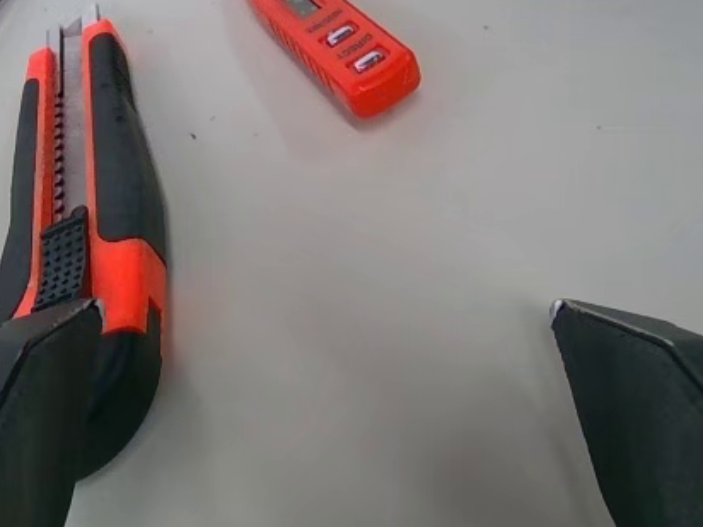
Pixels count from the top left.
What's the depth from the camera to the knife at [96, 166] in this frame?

0.144 metres

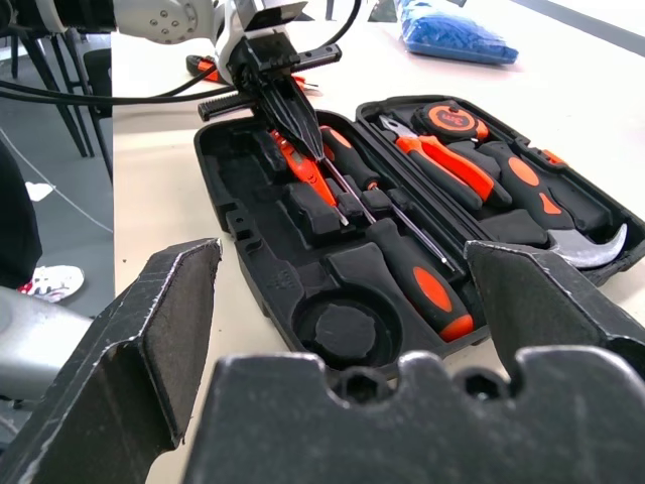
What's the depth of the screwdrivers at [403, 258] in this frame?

0.248 metres

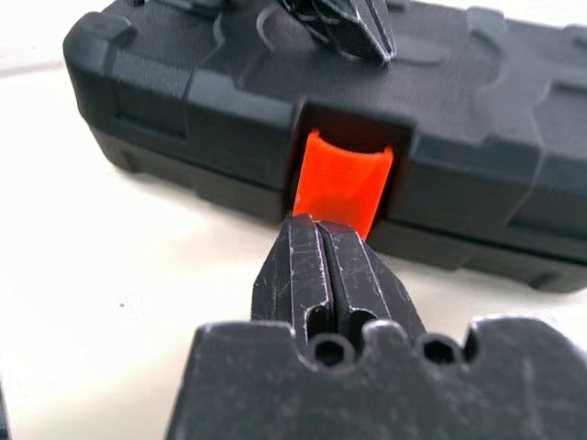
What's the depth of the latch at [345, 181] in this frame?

0.115 metres

